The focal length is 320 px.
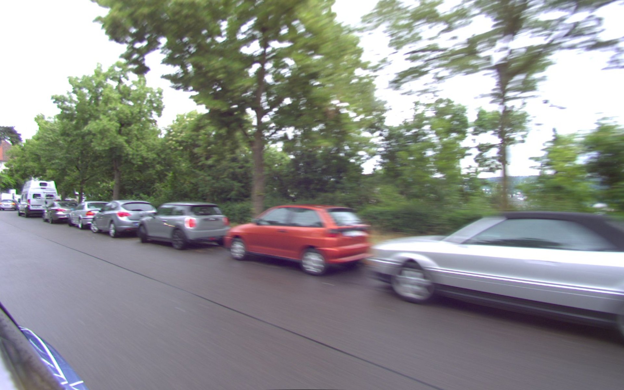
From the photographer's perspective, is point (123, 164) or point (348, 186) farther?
point (123, 164)

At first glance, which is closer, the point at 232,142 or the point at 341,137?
the point at 341,137

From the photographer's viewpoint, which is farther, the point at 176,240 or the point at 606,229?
the point at 176,240

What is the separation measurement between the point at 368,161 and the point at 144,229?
36.8ft

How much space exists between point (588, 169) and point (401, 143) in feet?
23.8

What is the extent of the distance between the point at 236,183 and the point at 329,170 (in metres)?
5.71

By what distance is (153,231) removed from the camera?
10.7 meters

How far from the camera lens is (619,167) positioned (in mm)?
9176

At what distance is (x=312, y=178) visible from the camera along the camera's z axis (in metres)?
16.2

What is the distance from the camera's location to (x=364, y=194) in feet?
49.4

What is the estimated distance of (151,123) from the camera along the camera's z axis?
22174 millimetres

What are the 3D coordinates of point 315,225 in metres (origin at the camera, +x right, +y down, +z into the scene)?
(0.17, 0.61, 6.46)

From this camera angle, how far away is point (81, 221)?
53.8ft

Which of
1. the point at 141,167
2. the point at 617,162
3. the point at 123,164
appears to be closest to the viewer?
the point at 617,162

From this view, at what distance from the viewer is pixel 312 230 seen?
21.3 ft

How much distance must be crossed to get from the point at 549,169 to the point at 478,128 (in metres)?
4.30

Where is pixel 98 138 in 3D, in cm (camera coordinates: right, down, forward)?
(-1156, -297, 1794)

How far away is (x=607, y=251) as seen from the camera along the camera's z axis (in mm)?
3390

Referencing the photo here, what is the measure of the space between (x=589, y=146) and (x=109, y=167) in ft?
82.9

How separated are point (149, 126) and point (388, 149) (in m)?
16.9

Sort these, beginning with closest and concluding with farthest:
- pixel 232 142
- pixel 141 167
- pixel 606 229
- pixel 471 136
pixel 606 229 → pixel 232 142 → pixel 471 136 → pixel 141 167

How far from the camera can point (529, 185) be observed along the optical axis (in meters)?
16.4

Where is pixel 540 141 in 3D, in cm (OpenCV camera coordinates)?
(1122, -244, 1561)
